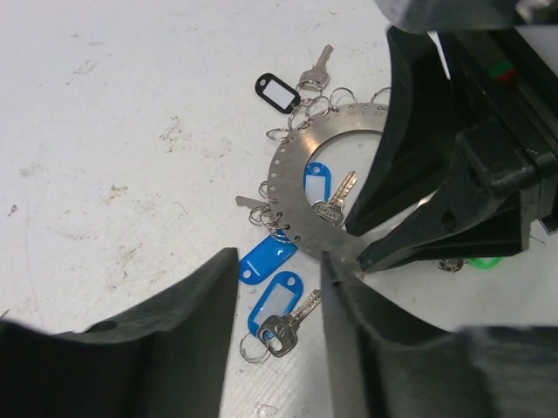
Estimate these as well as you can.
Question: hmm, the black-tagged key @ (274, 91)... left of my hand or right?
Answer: left

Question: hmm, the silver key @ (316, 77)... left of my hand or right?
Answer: right

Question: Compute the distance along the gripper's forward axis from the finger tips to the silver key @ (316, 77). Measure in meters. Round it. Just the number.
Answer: 0.22

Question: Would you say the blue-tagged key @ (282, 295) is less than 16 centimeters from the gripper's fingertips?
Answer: yes

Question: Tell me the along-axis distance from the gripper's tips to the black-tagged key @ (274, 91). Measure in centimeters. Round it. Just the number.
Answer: 21

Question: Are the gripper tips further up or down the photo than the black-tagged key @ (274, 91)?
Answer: down

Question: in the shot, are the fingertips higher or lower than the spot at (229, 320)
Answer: higher

